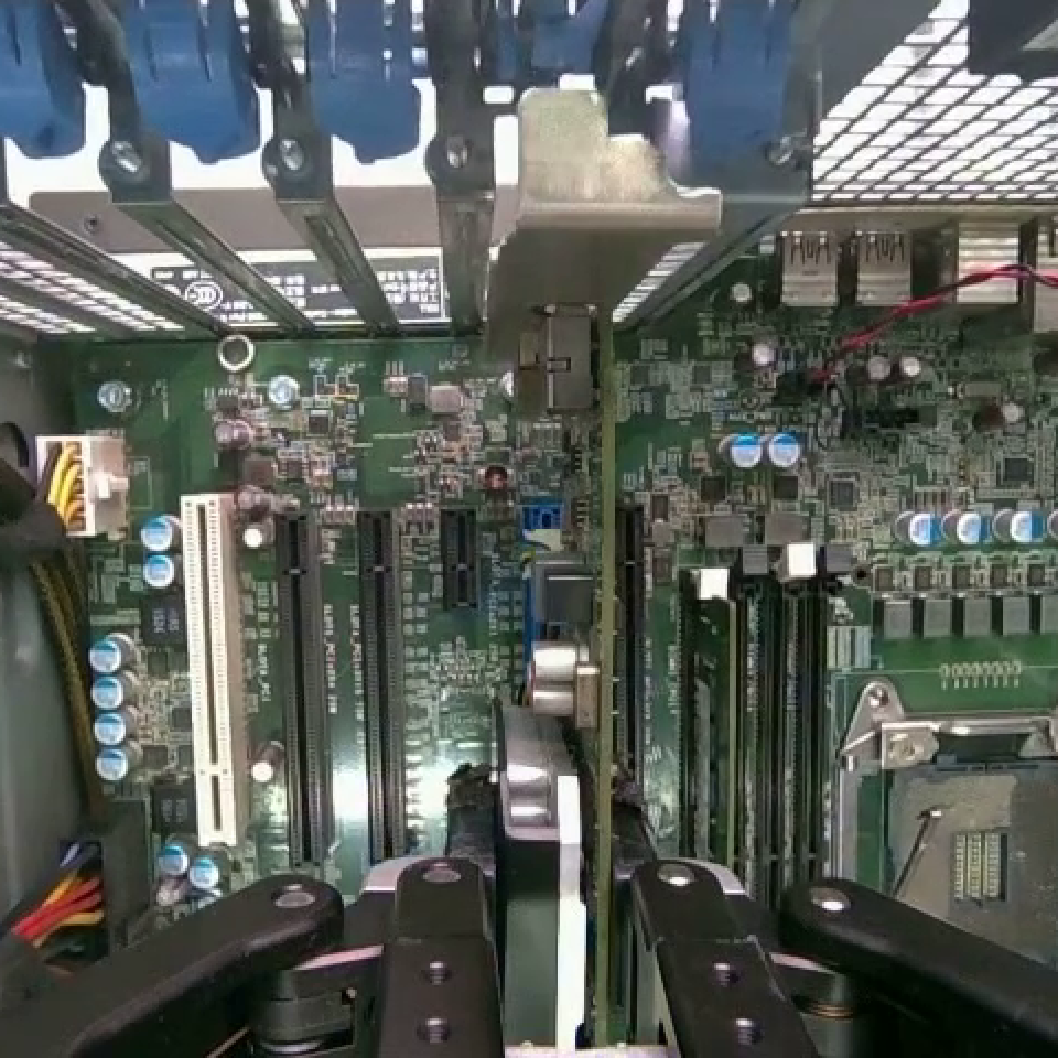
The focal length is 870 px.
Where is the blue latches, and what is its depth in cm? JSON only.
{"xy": [195, 78], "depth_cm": 9.3}
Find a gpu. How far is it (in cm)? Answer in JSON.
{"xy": [543, 814], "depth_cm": 12.2}
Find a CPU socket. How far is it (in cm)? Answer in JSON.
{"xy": [975, 827], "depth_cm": 22.8}
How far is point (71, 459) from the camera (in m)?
0.19
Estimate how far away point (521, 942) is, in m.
0.12
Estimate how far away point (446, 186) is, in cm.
11.0
